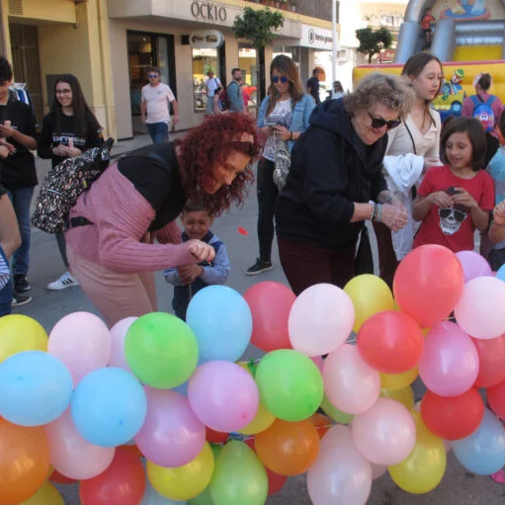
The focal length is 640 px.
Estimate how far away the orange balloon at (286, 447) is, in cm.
204.1
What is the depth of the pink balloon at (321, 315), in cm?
200.8
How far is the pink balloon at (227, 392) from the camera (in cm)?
185.1
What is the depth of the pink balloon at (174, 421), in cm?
184.1
